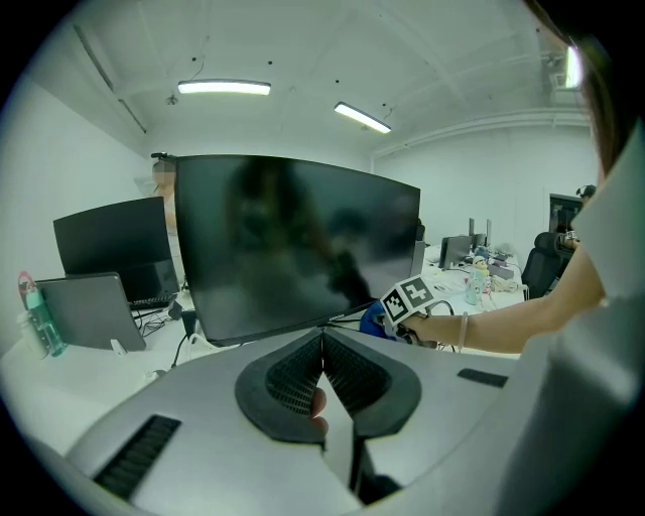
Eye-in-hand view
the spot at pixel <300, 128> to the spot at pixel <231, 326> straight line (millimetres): 3709
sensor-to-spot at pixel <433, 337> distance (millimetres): 236
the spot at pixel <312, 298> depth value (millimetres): 326
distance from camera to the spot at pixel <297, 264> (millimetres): 292
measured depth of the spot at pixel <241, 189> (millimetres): 218
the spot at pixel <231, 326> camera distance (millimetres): 259
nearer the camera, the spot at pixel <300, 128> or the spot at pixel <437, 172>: spot at pixel <437, 172>
